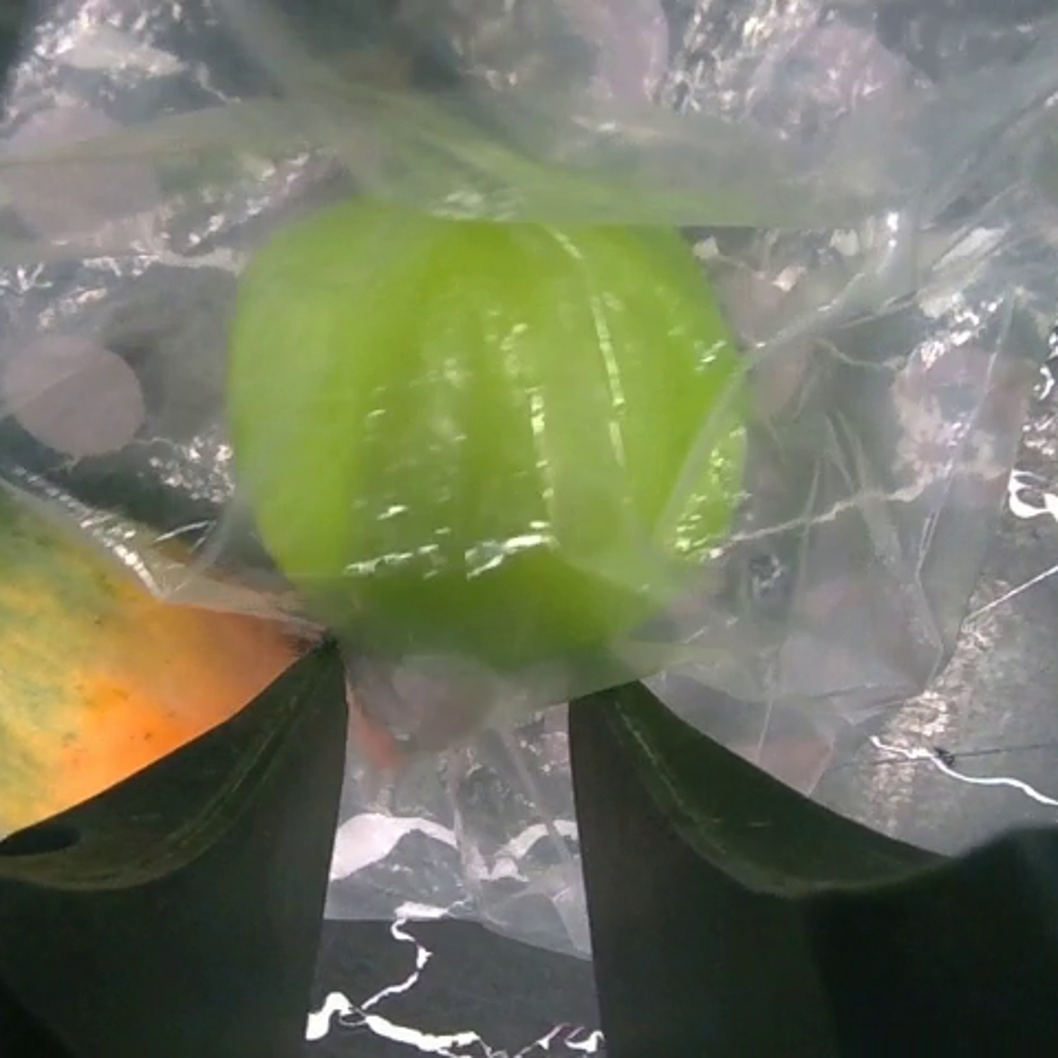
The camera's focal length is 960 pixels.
Going by the photo, to move the bag seen at (x=164, y=340) to where the round green apple seen at (x=488, y=413) is, would you go right or left?
right
Is the round green apple seen at (x=488, y=413) too wide to go between the gripper's fingers at their full opening of 0.044 m?
Yes.
In comparison to the round green apple seen at (x=488, y=413), how is the bag seen at (x=164, y=340) placed relative to the camera: closer or farther?
farther
